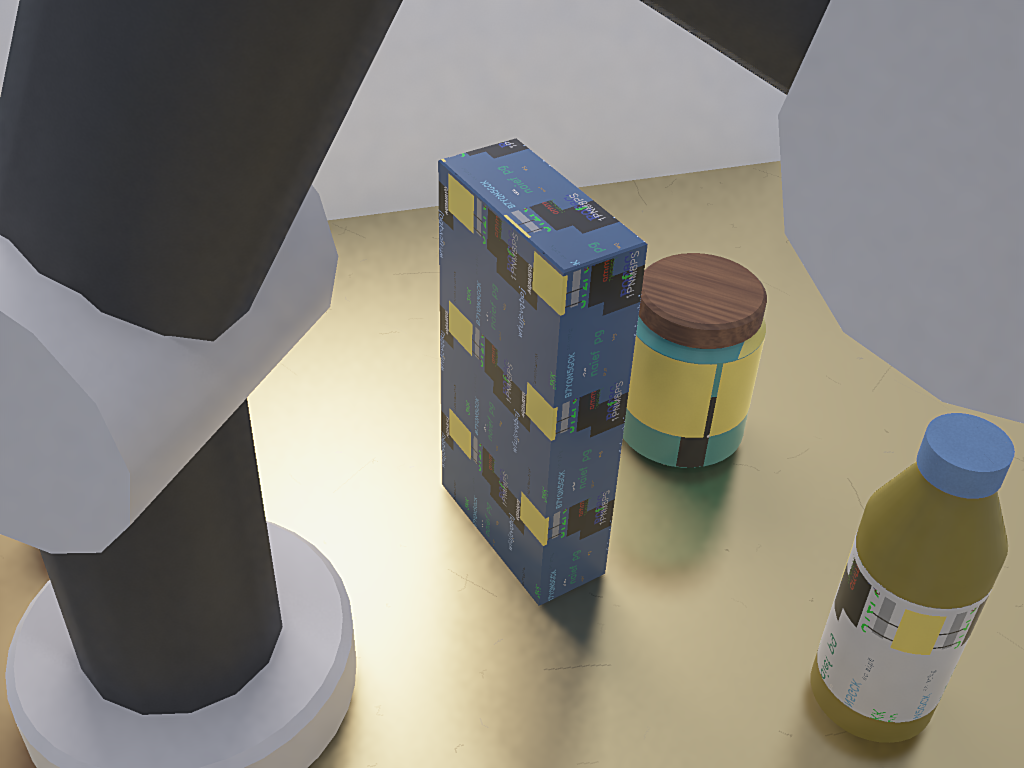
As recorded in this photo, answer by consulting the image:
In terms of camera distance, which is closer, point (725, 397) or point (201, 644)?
point (201, 644)

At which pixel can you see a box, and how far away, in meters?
(534, 360), 0.451 meters

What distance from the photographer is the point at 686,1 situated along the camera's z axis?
8.33 inches

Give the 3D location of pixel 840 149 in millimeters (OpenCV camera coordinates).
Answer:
(57, -40, 200)

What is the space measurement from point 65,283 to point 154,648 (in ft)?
0.55

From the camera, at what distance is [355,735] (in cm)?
47.7

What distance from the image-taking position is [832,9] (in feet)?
0.61

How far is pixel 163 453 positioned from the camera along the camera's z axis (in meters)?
0.33

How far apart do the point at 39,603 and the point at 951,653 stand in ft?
1.20

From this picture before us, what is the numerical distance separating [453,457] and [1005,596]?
26.7 cm

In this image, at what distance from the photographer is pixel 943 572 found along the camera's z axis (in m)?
0.41

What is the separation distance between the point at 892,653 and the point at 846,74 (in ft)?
1.02

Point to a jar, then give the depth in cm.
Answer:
(694, 359), 54.9 cm

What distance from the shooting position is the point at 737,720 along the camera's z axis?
1.602ft

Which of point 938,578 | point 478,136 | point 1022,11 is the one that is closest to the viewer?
point 1022,11

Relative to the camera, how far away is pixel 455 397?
0.53 metres

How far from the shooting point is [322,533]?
0.56 metres

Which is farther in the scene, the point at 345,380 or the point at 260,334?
the point at 345,380

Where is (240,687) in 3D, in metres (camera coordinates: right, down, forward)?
(-0.105, 0.118, 0.450)
